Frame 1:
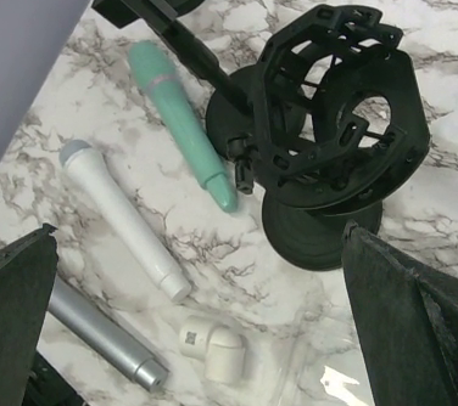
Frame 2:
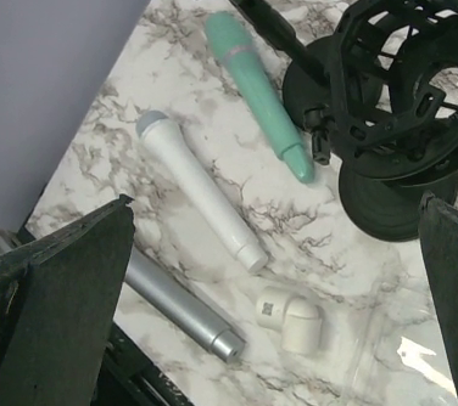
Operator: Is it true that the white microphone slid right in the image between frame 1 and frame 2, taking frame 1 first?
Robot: yes
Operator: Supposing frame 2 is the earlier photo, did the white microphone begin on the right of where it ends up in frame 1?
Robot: yes
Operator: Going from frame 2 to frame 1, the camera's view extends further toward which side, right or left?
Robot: right
